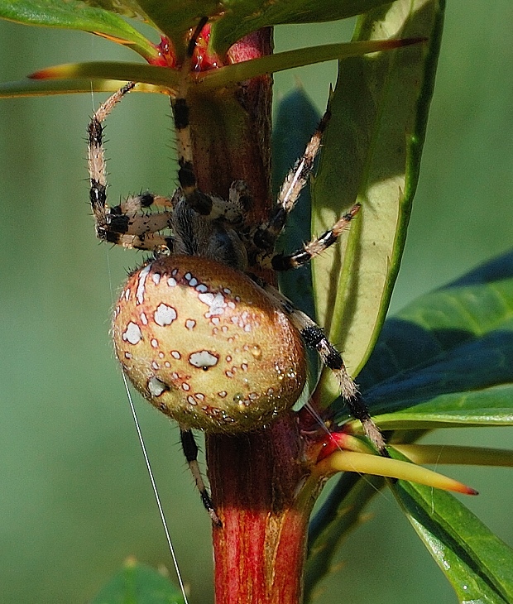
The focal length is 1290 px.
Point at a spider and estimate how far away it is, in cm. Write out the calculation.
Location: (212, 296)
Edges: (133, 85), (216, 524)
Size in pixels = sqrt((216 - 133)**2 + (524 - 85)**2) = 447 px
Real size ~ 3.1 cm
Depth = focal length * real size / size in pixels = 1290 * 3.1 / 447 = 8.9 cm
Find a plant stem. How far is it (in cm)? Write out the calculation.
Location: (280, 447)
Edges: (235, 45), (264, 600)
Size in pixels = sqrt((264 - 235)**2 + (600 - 45)**2) = 556 px
Real size ~ 3.5 cm
Depth = focal length * real size / size in pixels = 1290 * 3.5 / 556 = 8.1 cm
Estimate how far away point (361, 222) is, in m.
0.08
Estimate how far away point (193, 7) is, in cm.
7.1
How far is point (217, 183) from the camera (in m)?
0.08
